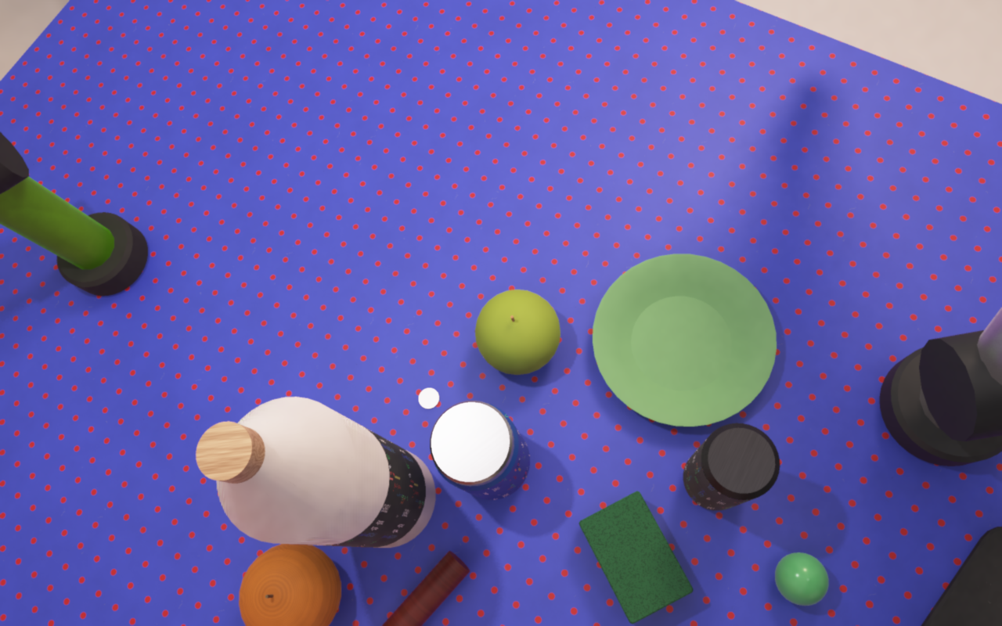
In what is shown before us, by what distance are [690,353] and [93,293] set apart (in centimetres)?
59.7

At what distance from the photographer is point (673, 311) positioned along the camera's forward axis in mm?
691

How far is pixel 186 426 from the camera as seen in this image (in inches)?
28.40

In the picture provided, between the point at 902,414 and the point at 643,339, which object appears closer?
the point at 902,414

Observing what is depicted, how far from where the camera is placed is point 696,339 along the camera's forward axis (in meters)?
0.68

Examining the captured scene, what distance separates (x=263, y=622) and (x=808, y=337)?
51.8 centimetres

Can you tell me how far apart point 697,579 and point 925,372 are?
243 millimetres

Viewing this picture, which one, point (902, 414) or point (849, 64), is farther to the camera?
point (849, 64)

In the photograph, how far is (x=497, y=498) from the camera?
65.2cm

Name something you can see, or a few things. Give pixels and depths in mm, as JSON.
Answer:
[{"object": "jar", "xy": [479, 450], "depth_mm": 555}, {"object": "can", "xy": [731, 467], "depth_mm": 518}]

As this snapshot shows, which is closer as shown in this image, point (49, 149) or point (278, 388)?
point (278, 388)

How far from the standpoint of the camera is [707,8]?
792 mm

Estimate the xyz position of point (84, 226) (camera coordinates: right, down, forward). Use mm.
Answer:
(-394, -82, 711)

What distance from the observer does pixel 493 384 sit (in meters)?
0.70

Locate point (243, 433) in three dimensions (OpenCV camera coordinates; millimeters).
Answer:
(-132, 62, 384)

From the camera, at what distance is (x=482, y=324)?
65.1 centimetres

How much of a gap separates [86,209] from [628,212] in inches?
22.84

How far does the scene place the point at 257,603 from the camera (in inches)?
23.19
